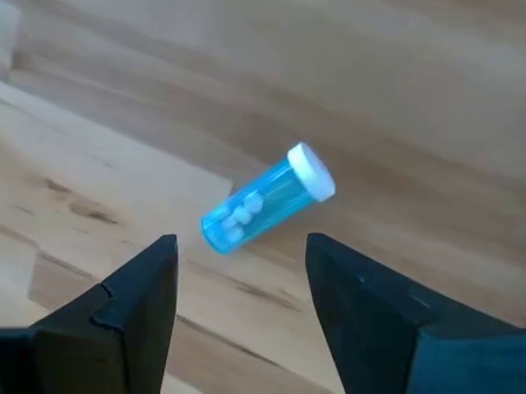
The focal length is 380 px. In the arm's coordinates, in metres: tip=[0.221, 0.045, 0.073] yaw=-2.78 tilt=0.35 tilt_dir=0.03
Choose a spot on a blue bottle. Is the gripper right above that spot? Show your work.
Blue bottle: pixel (265, 200)
Where the gripper would land: (283, 191)
Error right in the picture ≈ -0.008 m
Error up in the picture ≈ -0.005 m
Picture right, in the arm's axes = (cos(yaw), sin(yaw)) = (cos(-2.78), sin(-2.78)) = (-0.935, -0.354)
Picture up, in the arm's axes = (-sin(yaw), cos(yaw)) = (0.354, -0.935)
Move = error right × picture right + error up × picture up = -0.008 × (-0.935, -0.354) + (-0.005) × (0.354, -0.935) = (0.006, 0.008) m
New position = tip + move = (0.221, 0.045) + (0.006, 0.008) = (0.227, 0.053) m
Distance to move = √(0.006² + 0.008²) = 0.010 m
Lined up (within 0.02 m)? 0.010 < 0.02, so yes
